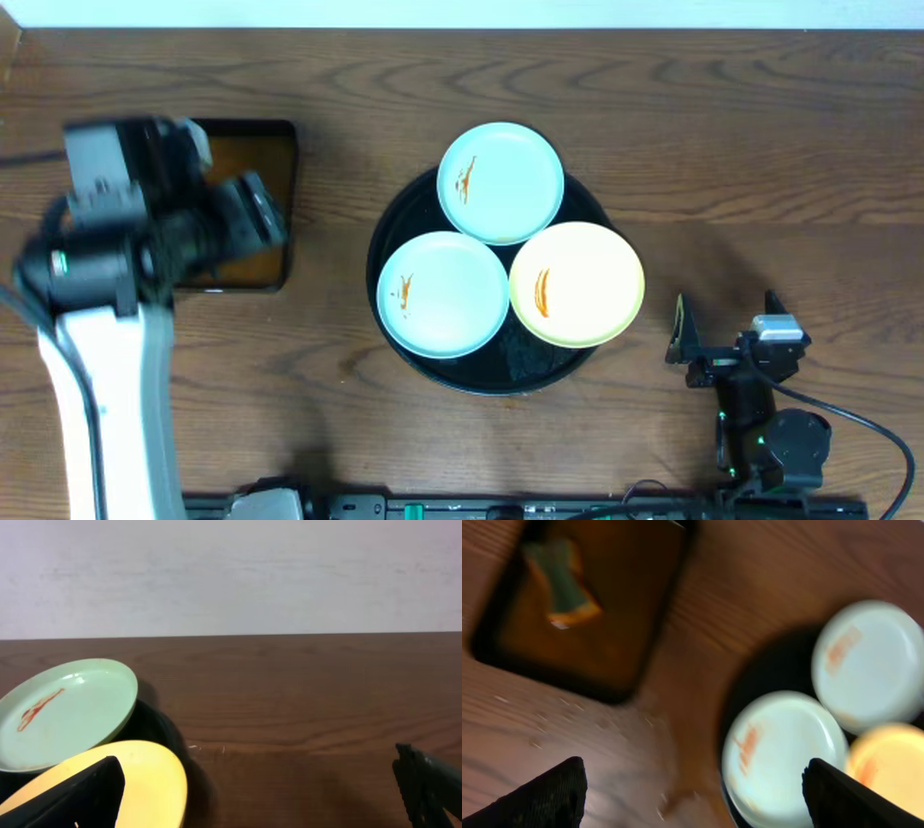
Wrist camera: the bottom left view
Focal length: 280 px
> Could you tell me how far to the left or right the yellow plate at (143, 776) is from the fingers? A rough figure will do.
Something like 0.10 m to the left.
> What depth would a depth sensor at the camera report for the yellow plate at (143, 776)? A rough figure will do.
I'd say 0.27 m.
> For alignment with the yellow plate at (143, 776), how much vertical motion in the tool frame does the gripper need? A rough figure will do.
You need 0.13 m down.
